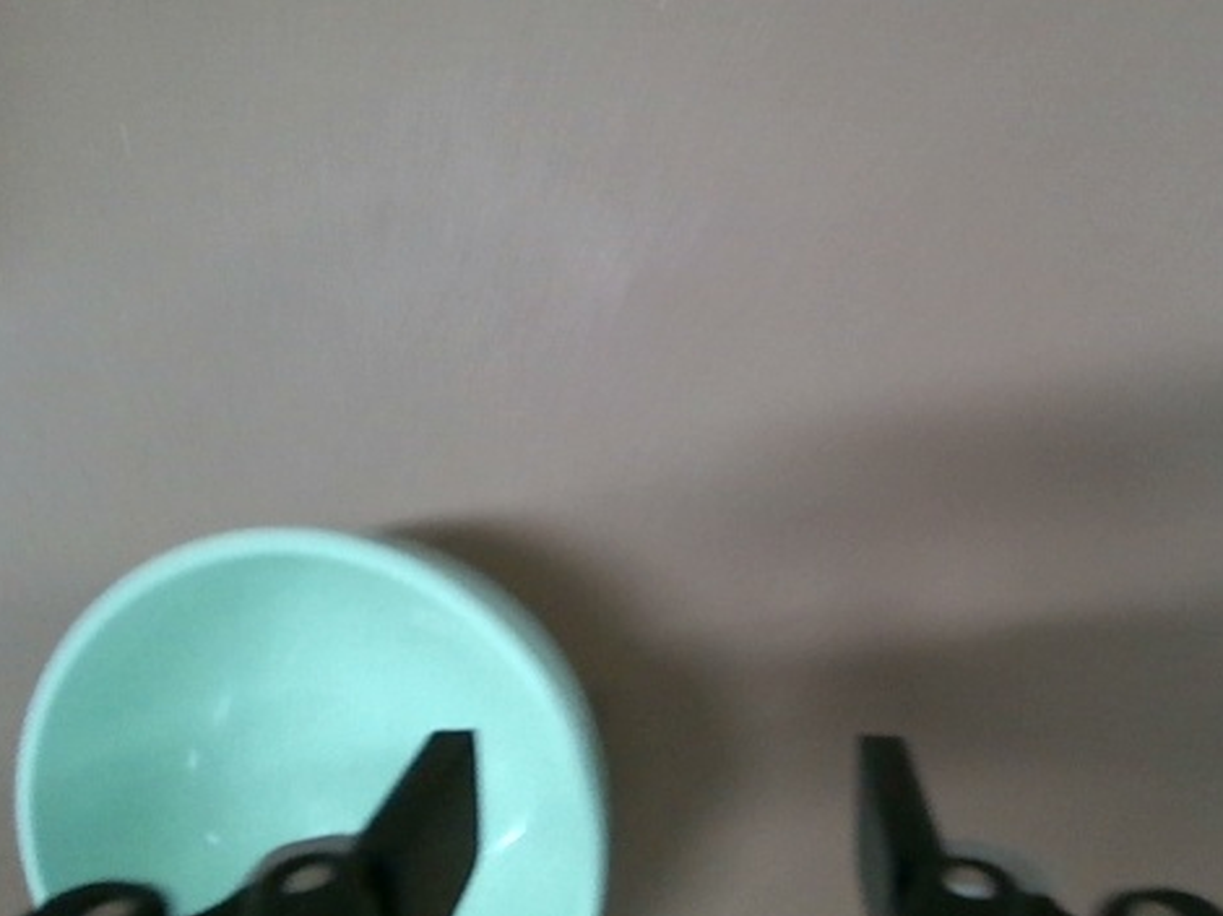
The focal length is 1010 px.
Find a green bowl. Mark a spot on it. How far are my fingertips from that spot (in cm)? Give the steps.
Where the fingertips would meet: pixel (674, 784), depth ≈ 16.4 cm
Green bowl: pixel (245, 693), depth ≈ 26.2 cm
Ahead = object depth − fingertip depth = 26.2 − 16.4 = 9.8 cm
Right of the fingertips ≈ -11.9 cm
Down from the fingertips ≈ 1.2 cm
Total distance = √(ahead² + right² + down²) = √(9.8² + (-11.9)² + 1.2²) = 15.5 cm
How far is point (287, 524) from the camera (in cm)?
27.2
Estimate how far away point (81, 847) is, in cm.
23.8
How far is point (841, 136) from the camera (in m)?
0.247
